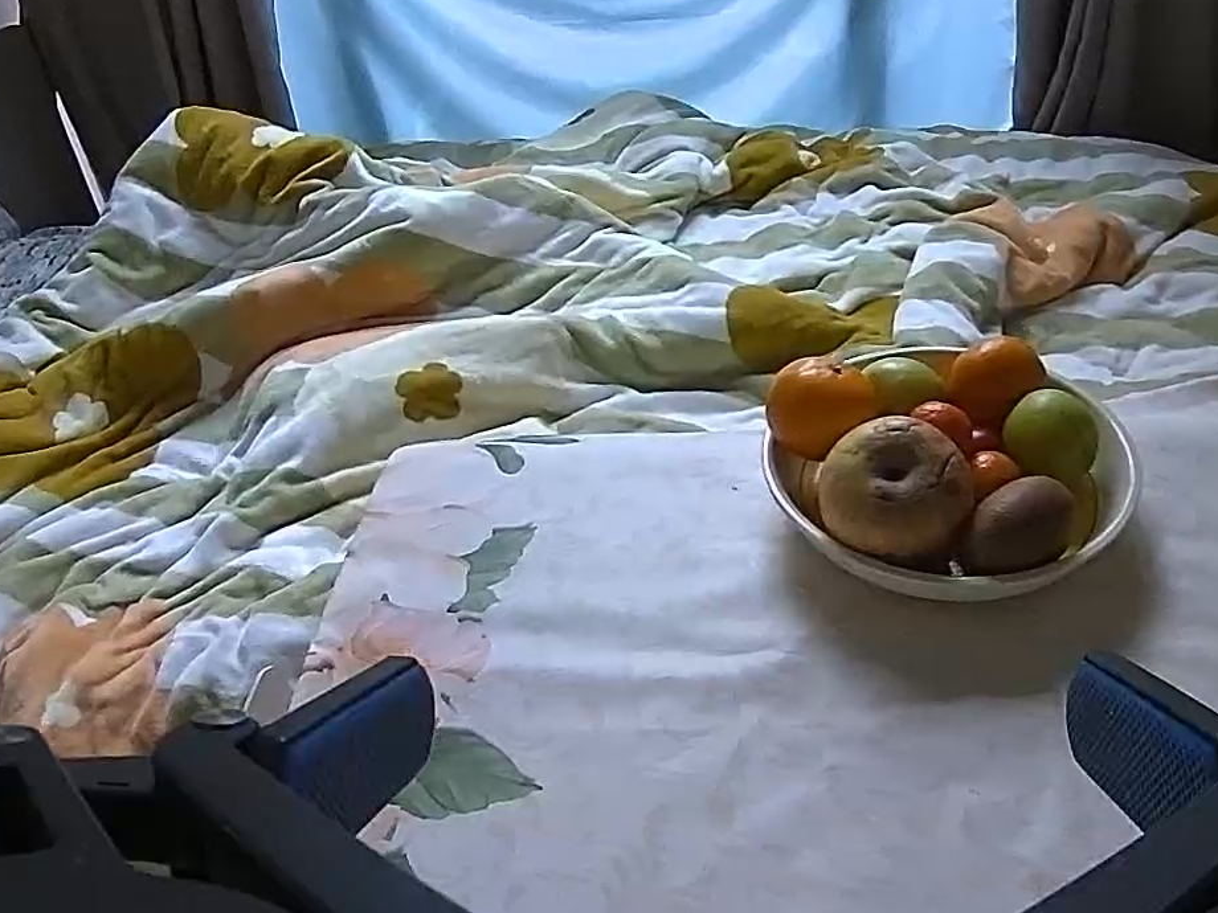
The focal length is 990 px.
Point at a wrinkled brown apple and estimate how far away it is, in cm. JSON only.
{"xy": [891, 486], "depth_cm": 44.0}
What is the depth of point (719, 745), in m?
0.404
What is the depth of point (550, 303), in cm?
104.5
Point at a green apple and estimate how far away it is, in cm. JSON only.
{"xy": [1053, 432], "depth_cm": 49.5}
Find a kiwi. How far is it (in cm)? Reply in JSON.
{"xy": [1024, 521], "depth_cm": 43.7}
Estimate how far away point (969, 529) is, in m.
0.439
